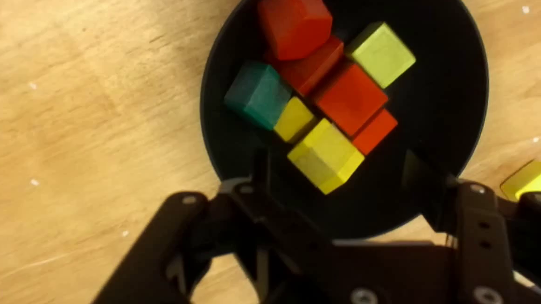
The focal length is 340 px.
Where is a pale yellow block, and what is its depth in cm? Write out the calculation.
Pixel: (383, 55)
Endpoints: (363, 69), (398, 38)
Size in pixels = √((398 − 363)² + (69 − 38)²) = 47 px
Physical size ≈ 2.8 cm
Distance = focal length × physical size / size in pixels = 340 × 2.8 / 47 = 20.3 cm
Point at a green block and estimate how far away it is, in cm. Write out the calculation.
Pixel: (259, 94)
Endpoints: (235, 78), (284, 107)
Size in pixels = √((284 − 235)² + (107 − 78)²) = 57 px
Physical size ≈ 3.8 cm
Distance = focal length × physical size / size in pixels = 340 × 3.8 / 57 = 22.7 cm
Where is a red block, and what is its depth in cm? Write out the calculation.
Pixel: (354, 99)
Endpoints: (329, 78), (371, 118)
Size in pixels = √((371 − 329)² + (118 − 78)²) = 58 px
Physical size ≈ 3.8 cm
Distance = focal length × physical size / size in pixels = 340 × 3.8 / 58 = 22.3 cm
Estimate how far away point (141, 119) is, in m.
0.25
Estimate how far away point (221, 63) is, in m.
0.20
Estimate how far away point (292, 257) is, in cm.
8.2
